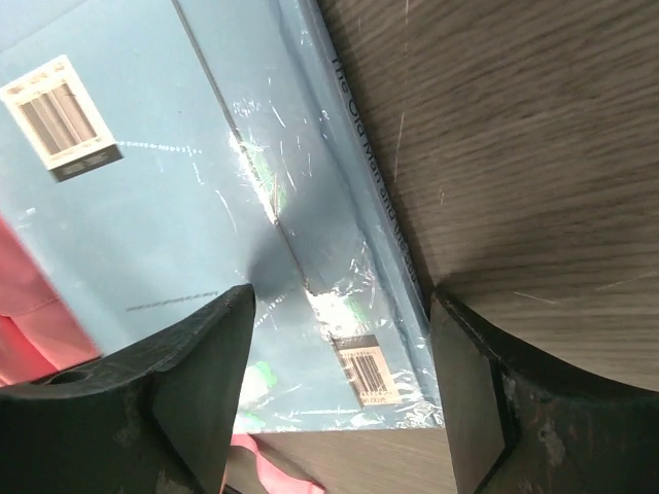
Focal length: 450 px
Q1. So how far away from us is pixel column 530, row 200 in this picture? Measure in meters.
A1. 0.110

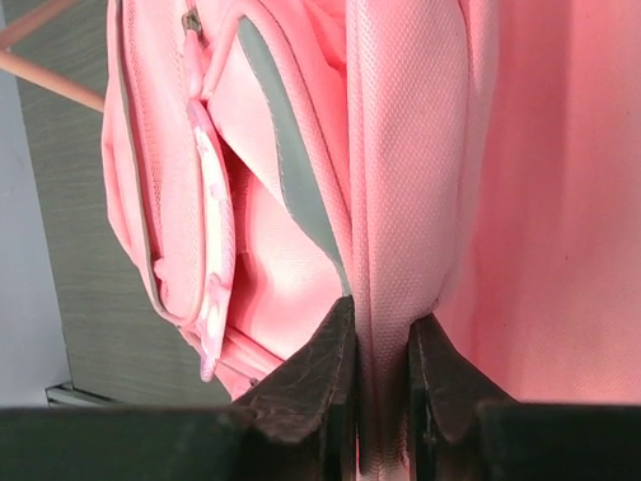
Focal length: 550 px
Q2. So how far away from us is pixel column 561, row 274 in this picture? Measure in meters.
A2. 0.160

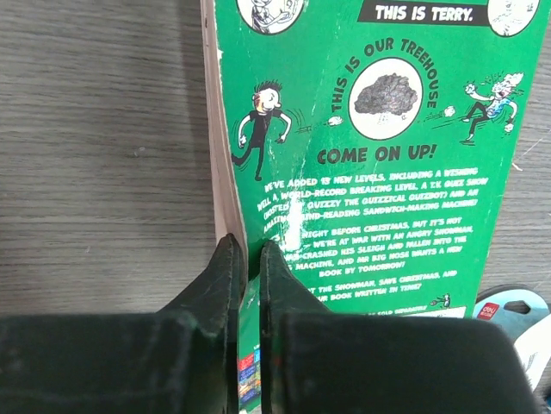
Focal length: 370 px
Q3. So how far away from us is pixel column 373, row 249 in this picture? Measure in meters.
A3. 0.159

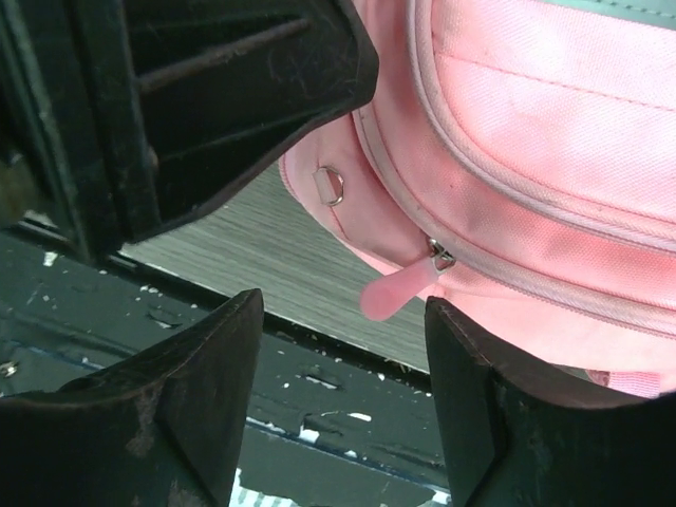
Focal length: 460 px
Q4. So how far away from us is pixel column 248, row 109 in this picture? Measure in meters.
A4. 0.089

